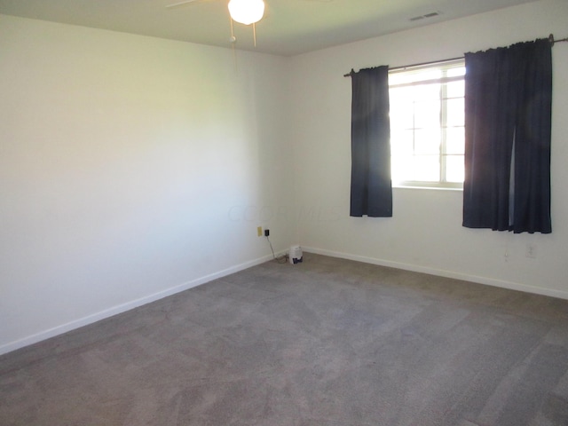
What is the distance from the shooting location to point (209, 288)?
3.99 meters

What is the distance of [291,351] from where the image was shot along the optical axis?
272 centimetres

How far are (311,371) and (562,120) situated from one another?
268 centimetres

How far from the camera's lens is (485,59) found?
11.0 ft

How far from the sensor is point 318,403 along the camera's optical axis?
2172 millimetres

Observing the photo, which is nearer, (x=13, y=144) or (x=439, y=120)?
(x=13, y=144)

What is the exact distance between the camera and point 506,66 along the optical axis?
3250 mm

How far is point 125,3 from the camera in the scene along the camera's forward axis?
8.62ft

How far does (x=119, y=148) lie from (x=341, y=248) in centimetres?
267

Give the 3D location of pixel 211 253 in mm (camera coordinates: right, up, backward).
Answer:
(-757, -423, -4219)

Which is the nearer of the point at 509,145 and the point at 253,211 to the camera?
the point at 509,145

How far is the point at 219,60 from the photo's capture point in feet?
13.5

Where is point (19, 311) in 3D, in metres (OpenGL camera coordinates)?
(-1.94, -0.72, -2.96)

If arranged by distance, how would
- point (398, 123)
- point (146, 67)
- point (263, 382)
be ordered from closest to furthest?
1. point (263, 382)
2. point (146, 67)
3. point (398, 123)

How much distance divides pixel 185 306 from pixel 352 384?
180cm

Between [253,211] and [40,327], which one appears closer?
[40,327]

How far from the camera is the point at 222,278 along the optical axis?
14.0 ft

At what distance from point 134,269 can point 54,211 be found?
84 cm

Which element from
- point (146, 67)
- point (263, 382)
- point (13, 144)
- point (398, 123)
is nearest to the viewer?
point (263, 382)

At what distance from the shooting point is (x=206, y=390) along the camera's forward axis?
234cm

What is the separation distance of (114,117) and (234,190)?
1.47m

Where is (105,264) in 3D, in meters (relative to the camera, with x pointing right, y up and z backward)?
(-1.50, -0.43, -3.39)

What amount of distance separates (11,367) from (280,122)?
3487 mm
